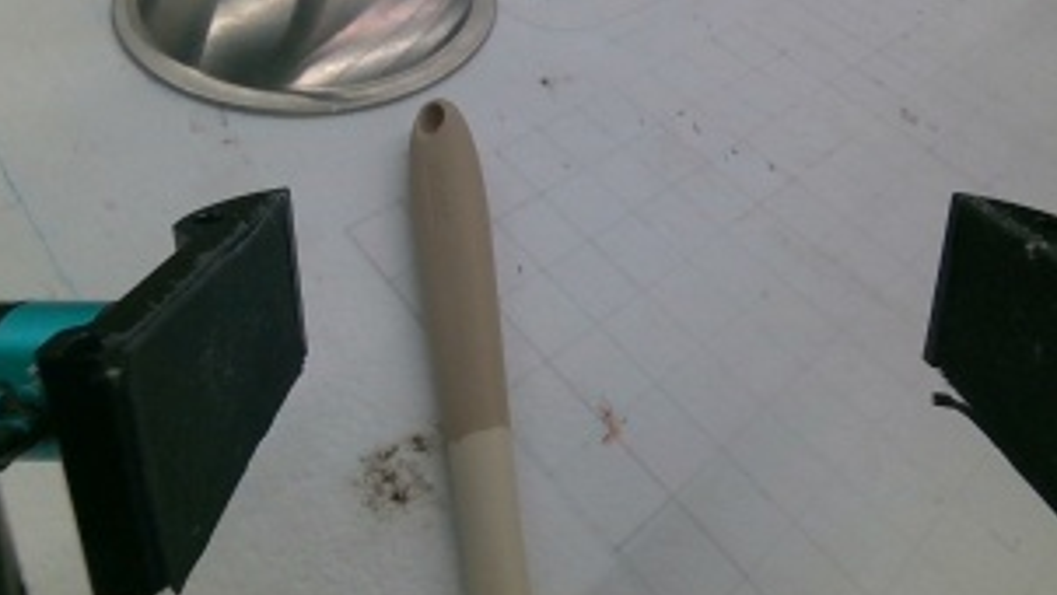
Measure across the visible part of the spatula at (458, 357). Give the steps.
Physical size ≈ 1.8 cm
Opposite edges: (432, 361), (502, 353)
Size in the image = √((502 − 432)² + (361 − 353)²) = 70 px
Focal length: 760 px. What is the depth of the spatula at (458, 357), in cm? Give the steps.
Distance = focal length × physical size ÷ size in the image = 760 × 1.8 ÷ 70 = 19.5 cm
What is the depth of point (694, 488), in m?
0.191
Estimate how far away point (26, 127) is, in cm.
24.4
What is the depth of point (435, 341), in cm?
20.3
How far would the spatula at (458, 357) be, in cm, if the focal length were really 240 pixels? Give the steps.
Distance = focal length × physical size ÷ size in the image = 240 × 1.8 ÷ 70 = 6.2 cm
